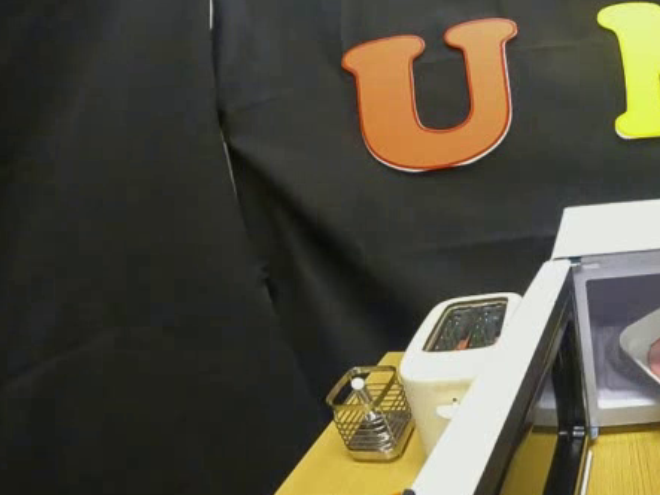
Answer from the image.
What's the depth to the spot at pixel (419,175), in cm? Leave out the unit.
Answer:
82.8
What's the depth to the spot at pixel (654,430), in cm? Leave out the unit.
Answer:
40.5
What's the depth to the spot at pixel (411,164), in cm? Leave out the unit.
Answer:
83.1
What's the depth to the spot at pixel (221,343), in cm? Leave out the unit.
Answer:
89.3
